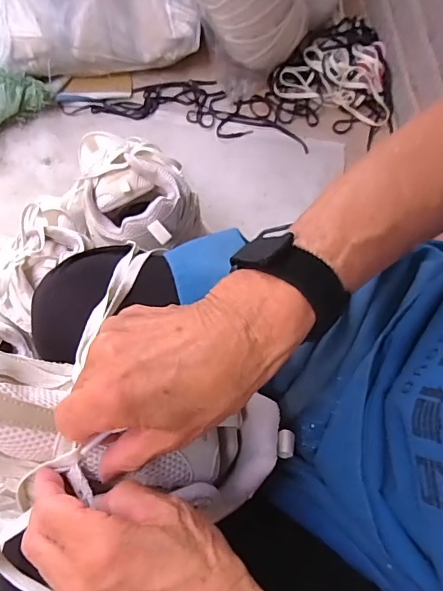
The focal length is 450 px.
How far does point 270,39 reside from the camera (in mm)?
959

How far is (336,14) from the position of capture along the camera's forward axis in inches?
45.41

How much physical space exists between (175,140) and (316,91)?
12.43 inches

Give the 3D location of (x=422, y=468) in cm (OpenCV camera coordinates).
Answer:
(10.8, 10.0, 25.5)

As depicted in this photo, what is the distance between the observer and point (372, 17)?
3.619 feet

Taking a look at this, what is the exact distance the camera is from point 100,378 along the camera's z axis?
19.9 centimetres

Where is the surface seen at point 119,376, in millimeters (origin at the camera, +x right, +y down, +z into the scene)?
(-50, 40, 199)

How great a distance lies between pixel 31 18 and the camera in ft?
2.899

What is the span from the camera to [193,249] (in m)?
0.368

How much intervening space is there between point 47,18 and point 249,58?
0.397m

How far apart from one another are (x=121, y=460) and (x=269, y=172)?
0.782 m

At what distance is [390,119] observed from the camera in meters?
1.031

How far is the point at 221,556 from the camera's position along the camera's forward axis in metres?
0.191

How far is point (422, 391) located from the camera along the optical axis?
0.846 feet

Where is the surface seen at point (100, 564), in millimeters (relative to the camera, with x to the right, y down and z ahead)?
(-52, 115, 170)
